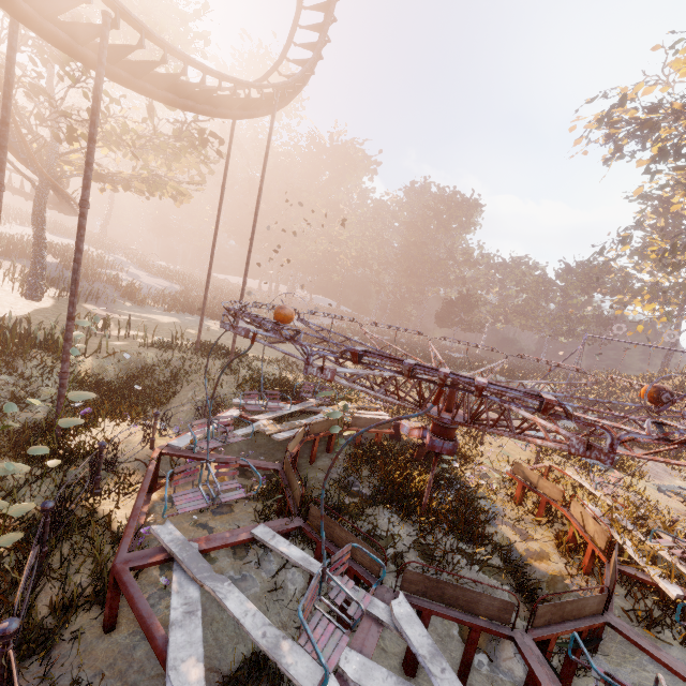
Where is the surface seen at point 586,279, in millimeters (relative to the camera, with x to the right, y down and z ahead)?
(37680, -9855, 53000)

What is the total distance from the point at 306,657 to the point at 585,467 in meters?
14.8

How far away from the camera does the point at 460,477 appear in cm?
989

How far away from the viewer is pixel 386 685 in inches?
138

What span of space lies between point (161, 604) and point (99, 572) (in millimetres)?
1096

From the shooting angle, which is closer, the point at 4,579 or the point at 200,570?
the point at 200,570

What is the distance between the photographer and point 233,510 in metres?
7.02

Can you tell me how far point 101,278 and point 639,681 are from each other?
3505 cm

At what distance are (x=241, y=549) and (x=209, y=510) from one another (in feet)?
4.60

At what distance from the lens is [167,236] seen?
57.7 m

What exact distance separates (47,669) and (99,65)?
10430 millimetres

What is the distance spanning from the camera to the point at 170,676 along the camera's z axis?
3188mm

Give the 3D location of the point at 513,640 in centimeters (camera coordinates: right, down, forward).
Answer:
(222, 386, 445)

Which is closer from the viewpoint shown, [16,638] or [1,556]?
[16,638]

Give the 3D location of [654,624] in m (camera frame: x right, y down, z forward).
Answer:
(5.56, 5.03, 6.13)

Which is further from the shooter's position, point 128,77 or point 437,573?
point 128,77

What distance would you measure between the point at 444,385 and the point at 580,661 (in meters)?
3.46

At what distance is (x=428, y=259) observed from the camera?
190ft

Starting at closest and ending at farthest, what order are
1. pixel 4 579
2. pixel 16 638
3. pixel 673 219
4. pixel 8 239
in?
pixel 16 638 → pixel 4 579 → pixel 8 239 → pixel 673 219

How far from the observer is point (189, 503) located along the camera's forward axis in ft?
15.7

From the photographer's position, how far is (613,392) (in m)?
32.8

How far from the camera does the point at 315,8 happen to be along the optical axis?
52.7 feet

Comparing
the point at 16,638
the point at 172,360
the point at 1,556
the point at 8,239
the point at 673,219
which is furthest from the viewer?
the point at 673,219
